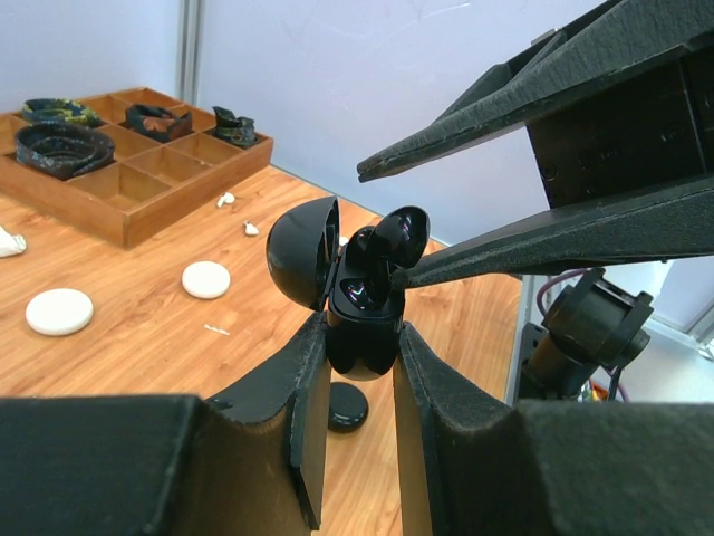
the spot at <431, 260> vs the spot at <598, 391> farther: The spot at <598, 391>.
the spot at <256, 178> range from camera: 28.3 inches.
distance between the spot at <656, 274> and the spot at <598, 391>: 7.3 inches.
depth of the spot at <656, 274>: 15.9 inches.
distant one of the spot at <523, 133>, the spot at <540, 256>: The spot at <523, 133>.
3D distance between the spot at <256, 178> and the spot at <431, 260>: 25.7 inches.
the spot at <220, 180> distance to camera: 24.7 inches.
